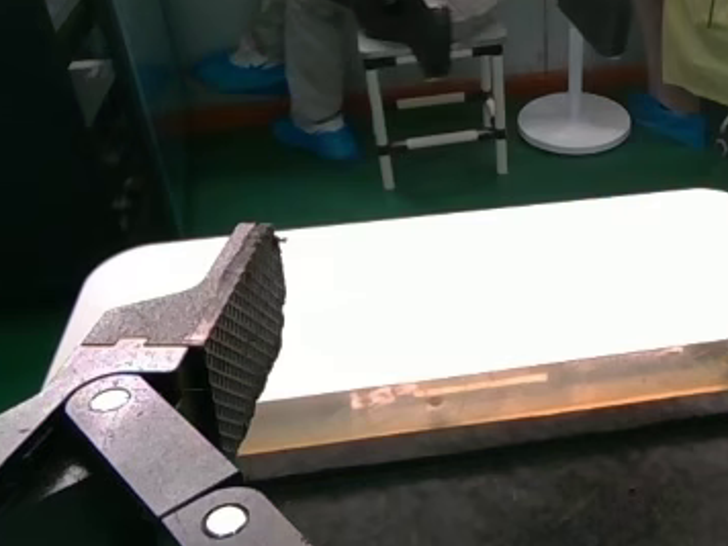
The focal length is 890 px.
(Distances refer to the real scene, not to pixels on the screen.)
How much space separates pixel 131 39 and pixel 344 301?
1424 millimetres

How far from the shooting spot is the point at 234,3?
2398mm

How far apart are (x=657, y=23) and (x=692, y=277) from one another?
172.5cm

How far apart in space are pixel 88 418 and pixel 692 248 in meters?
0.66

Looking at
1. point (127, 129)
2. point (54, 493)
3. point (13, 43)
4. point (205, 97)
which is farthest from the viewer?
point (205, 97)

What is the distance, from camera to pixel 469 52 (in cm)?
202.5

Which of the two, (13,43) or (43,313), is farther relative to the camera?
(43,313)

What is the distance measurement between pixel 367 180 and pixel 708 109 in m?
0.93

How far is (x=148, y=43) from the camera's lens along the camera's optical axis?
2091 millimetres

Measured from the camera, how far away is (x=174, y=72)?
2.38 meters

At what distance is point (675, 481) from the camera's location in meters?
0.51

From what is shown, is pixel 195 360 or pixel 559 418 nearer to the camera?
pixel 195 360

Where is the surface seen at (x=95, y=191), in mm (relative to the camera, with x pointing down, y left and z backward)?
(-172, 537, -1932)

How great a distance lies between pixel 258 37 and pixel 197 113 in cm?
27.8

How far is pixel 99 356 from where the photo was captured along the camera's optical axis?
0.388 ft

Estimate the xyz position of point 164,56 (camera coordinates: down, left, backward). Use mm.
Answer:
(-531, 475, -2247)

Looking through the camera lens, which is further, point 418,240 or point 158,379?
point 418,240

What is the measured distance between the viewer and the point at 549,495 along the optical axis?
51.2cm

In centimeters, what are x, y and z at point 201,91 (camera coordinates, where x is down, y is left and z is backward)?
(-49.9, 43.1, -250.6)

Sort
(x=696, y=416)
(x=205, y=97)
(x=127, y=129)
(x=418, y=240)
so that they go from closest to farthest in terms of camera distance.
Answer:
(x=696, y=416) → (x=418, y=240) → (x=127, y=129) → (x=205, y=97)

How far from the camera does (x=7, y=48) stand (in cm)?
174.3

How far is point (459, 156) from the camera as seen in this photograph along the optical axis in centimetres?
232.8

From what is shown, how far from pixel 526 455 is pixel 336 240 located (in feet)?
0.94
